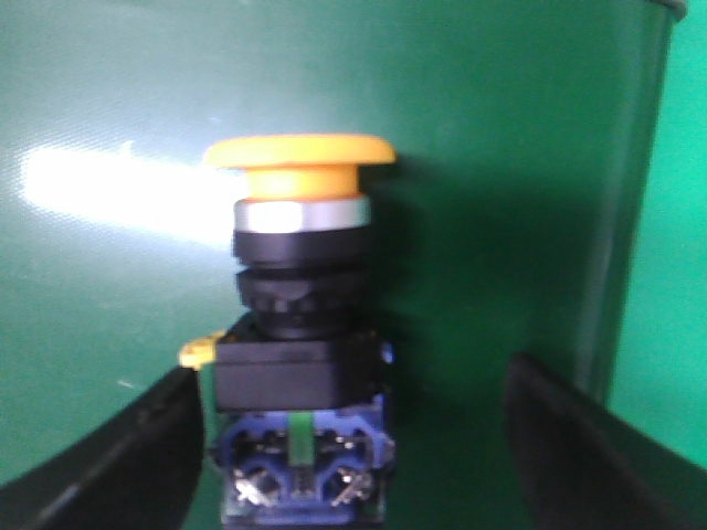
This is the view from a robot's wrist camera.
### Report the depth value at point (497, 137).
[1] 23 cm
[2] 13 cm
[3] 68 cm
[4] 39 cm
2

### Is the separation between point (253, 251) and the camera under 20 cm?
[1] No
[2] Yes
2

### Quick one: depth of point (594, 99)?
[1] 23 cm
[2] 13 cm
2

